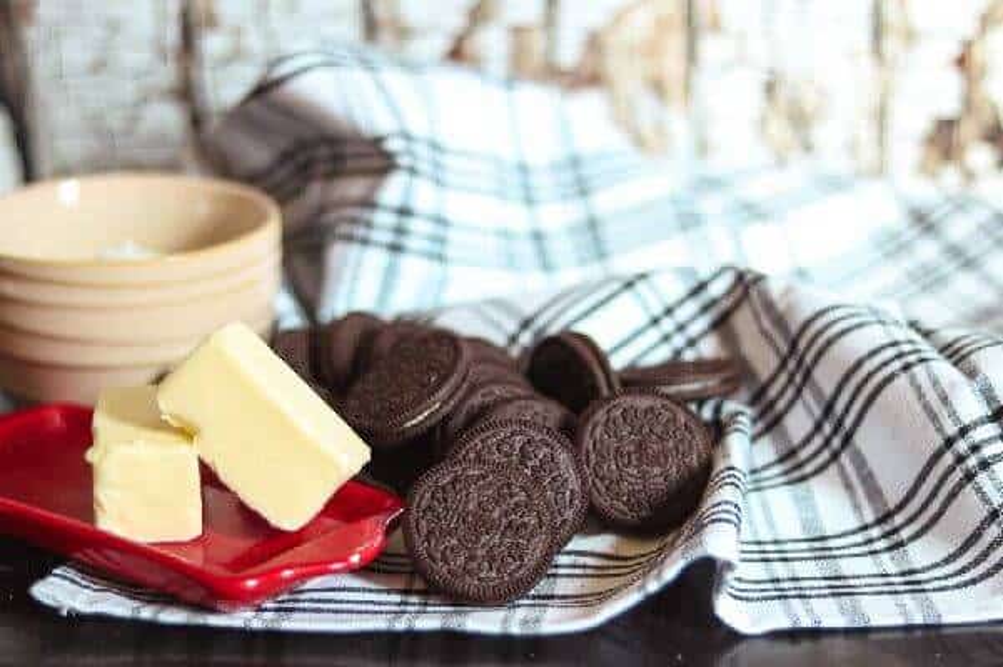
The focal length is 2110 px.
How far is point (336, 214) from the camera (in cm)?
86.9
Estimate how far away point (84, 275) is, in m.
0.707
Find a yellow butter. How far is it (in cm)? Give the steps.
Location: (261, 427)
Edges: (191, 356), (329, 496)
Span in the image = √((329 - 191)² + (496 - 356)²) = 197 px
True span ≈ 5.8 cm
Distance = focal length × true span / span in the image = 2110 × 5.8 / 197 = 62.1 cm
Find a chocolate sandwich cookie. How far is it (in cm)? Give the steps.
Location: (479, 532)
Edges: (408, 501), (549, 562)
Span in the image = √((549 - 408)² + (562 - 501)²) = 154 px
True span ≈ 4.5 cm
Distance = focal length × true span / span in the image = 2110 × 4.5 / 154 = 61.7 cm
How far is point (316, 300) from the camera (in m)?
0.850
